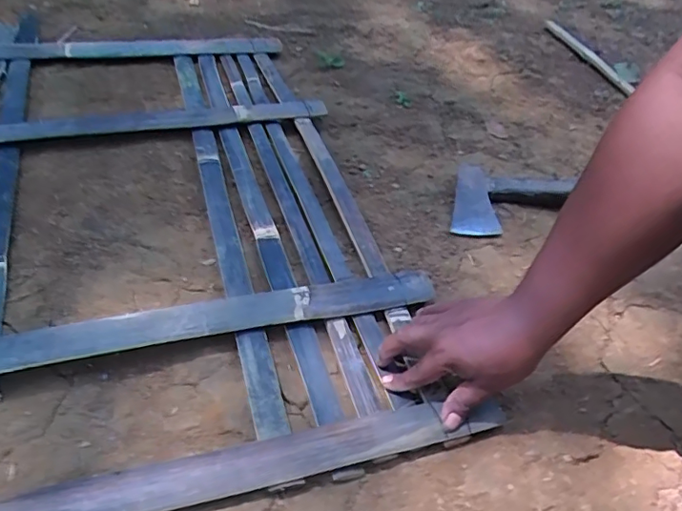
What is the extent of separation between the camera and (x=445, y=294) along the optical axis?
0.668 m

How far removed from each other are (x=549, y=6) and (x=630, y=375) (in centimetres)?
108.4

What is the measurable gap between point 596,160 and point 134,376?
464 millimetres

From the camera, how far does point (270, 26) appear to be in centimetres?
117.7

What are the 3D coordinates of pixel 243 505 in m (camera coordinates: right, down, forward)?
(-0.081, 0.209, 0.456)

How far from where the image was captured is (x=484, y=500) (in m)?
0.482

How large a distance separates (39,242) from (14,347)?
19.7 centimetres

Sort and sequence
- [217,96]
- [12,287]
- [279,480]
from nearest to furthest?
[279,480] < [12,287] < [217,96]

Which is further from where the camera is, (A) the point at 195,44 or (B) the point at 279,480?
(A) the point at 195,44

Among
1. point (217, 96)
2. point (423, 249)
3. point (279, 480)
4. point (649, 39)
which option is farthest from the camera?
point (649, 39)

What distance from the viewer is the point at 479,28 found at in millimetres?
1217

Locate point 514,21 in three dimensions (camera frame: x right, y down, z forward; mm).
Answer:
(401, -541, 1259)

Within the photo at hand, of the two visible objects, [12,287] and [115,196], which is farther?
[115,196]

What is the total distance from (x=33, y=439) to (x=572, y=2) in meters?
1.475

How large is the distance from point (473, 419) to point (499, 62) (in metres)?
0.802

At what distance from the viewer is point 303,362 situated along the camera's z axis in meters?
0.551

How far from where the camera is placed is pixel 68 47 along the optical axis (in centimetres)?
95.5

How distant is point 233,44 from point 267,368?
73.3 centimetres

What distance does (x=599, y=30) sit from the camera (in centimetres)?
127.6

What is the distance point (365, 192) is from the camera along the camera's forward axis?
2.596 ft

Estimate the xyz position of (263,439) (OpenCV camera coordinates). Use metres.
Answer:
(-0.069, 0.164, 0.486)

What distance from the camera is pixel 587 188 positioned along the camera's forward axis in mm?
409

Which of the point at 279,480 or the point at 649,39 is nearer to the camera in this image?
the point at 279,480
